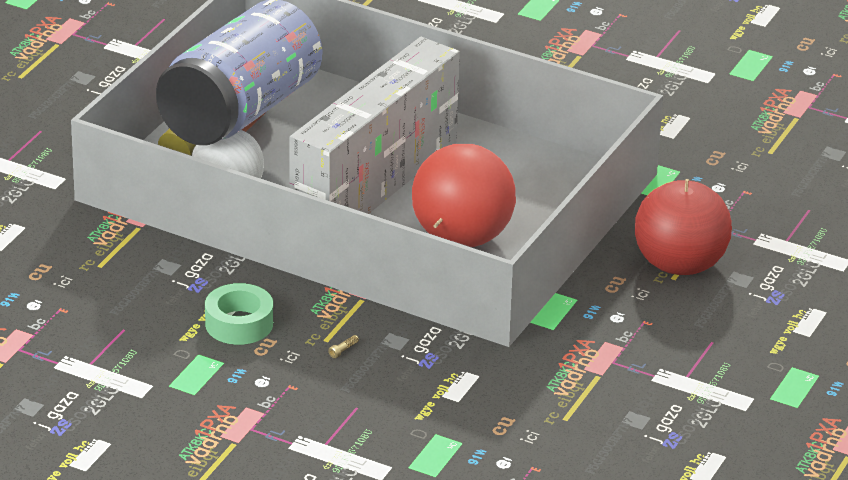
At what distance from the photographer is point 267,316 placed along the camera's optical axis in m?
2.491

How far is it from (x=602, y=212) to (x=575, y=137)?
0.123 metres

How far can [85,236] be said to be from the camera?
2598 millimetres

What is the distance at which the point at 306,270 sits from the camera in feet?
8.384

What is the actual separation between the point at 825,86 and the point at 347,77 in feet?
1.296

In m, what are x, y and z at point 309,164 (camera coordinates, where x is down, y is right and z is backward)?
(-0.057, -0.087, -2.557)

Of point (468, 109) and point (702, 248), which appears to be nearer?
point (702, 248)

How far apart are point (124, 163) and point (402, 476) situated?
1.246 feet

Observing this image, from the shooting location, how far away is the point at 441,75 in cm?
264.6

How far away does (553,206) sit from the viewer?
8.660ft

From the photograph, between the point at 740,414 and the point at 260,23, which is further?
the point at 260,23

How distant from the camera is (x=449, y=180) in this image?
100.13 inches

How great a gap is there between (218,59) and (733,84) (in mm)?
472

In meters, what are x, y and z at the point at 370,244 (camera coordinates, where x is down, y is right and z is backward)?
(0.003, -0.040, -2.510)

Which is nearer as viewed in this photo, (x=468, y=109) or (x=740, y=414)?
(x=740, y=414)

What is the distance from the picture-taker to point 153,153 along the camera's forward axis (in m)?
2.569

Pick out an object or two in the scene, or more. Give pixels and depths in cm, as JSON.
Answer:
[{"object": "jar", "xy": [239, 72], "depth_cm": 256.5}]

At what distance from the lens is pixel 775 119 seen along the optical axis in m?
2.753
